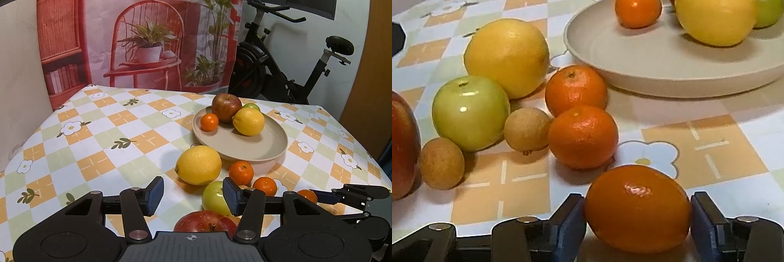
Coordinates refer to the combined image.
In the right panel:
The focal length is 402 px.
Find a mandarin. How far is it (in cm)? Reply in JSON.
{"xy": [638, 215], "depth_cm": 12.7}
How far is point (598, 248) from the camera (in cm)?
16.8
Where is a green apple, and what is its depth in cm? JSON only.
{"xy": [766, 0], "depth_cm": 30.3}
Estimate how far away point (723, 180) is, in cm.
19.7
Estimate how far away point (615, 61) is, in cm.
30.7
